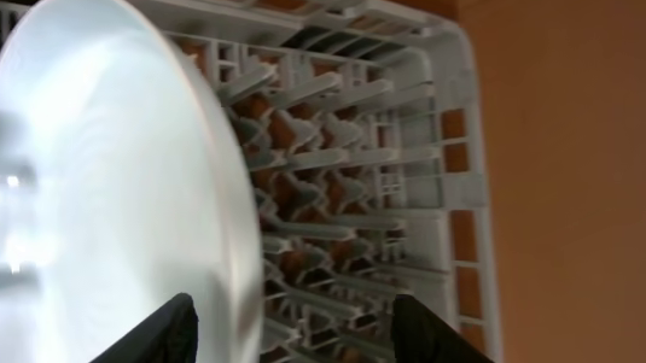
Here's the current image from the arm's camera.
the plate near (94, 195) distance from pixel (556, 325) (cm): 49.3
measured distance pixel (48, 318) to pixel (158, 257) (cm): 8.8
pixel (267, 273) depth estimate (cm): 30.7
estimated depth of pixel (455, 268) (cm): 38.0
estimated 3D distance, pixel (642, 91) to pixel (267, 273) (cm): 39.7
